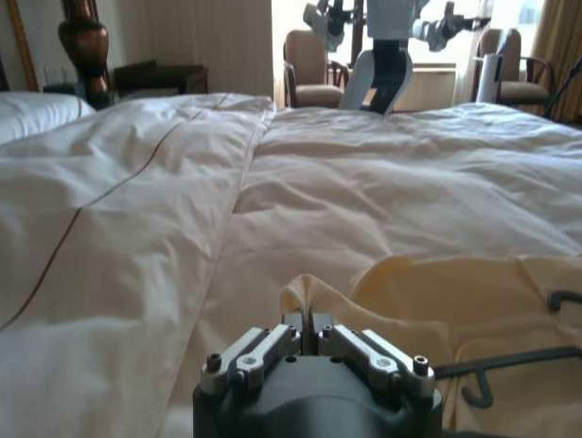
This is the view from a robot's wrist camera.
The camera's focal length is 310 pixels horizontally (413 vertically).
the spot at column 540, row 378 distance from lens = 0.277 meters
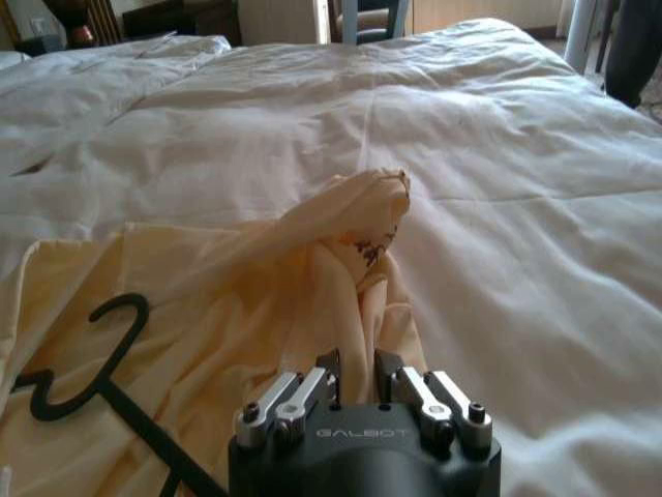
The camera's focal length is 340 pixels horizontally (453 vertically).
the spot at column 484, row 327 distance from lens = 0.258 meters
